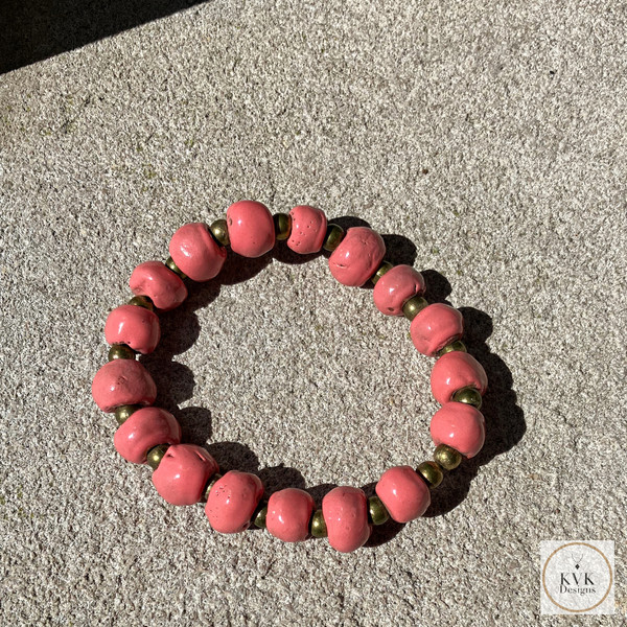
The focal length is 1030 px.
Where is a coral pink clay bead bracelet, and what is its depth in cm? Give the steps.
Pixel: (246, 489)
Endpoints: (105, 329), (484, 436)
Apparent size = √((484 - 105)² + (436 - 329)²) = 394 px
Real size ≈ 8.1 cm
Distance = focal length × real size / apparent size = 1030 × 8.1 / 394 = 21.2 cm
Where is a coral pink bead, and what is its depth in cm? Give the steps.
Pixel: (184, 473)
Endpoints: (163, 497), (205, 450)
Apparent size = √((205 - 163)² + (497 - 450)²) = 63 px
Real size ≈ 1.3 cm
Distance = focal length × real size / apparent size = 1030 × 1.3 / 63 = 21.3 cm
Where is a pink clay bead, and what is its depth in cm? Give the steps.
Pixel: (145, 433)
Endpoints: (115, 447), (176, 419)
Apparent size = √((176 - 115)² + (447 - 419)²) = 67 px
Real size ≈ 1.3 cm
Distance = focal length × real size / apparent size = 1030 × 1.3 / 67 = 20.0 cm
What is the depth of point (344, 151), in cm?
23.7
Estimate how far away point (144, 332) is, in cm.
21.6
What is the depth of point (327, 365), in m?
0.223
